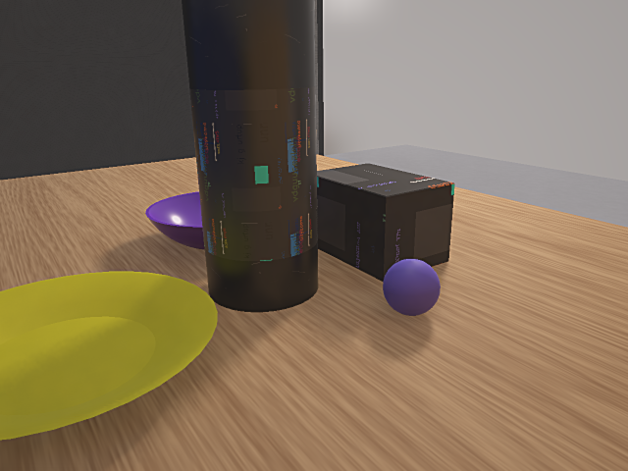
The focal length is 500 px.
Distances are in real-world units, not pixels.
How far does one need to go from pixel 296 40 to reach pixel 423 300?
0.19 metres

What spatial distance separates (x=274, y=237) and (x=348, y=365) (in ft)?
0.34

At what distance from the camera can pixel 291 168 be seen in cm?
33.5

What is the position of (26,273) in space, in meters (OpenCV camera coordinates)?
(-0.252, 0.033, 0.436)

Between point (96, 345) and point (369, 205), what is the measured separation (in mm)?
223

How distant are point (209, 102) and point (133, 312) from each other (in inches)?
6.09

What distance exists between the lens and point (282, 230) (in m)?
0.34

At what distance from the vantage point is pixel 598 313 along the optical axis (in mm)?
350

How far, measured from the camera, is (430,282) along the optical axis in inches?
13.09

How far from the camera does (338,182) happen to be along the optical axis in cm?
43.2

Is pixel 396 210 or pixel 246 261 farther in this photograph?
pixel 396 210

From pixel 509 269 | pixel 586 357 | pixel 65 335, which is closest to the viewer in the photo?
pixel 586 357

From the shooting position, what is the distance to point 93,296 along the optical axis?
0.36 meters

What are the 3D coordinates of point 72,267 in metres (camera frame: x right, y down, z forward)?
(-0.218, 0.029, 0.447)

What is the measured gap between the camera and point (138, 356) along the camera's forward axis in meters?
0.30

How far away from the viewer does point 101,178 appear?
81.1cm

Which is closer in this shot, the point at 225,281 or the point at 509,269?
the point at 225,281
